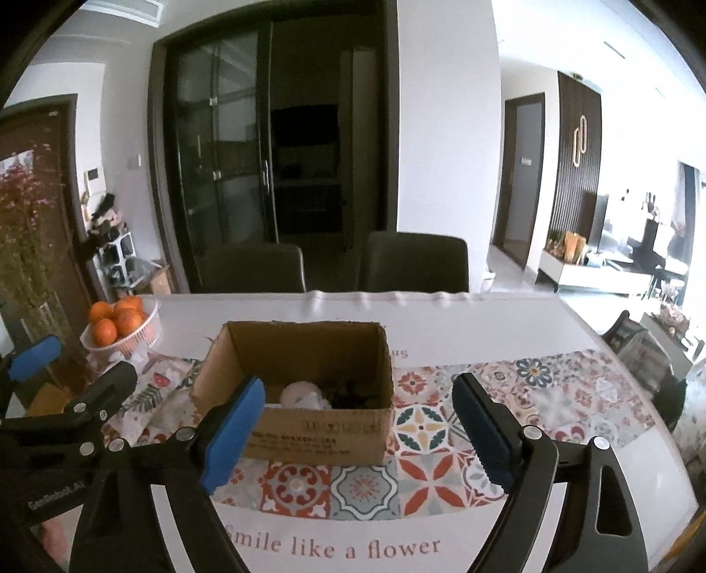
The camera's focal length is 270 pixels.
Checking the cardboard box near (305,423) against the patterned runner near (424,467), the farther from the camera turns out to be the patterned runner.
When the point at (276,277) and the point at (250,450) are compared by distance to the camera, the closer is the point at (250,450).
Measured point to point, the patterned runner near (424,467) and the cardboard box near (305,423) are 19.2 centimetres apart.
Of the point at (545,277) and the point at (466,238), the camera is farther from the point at (545,277).
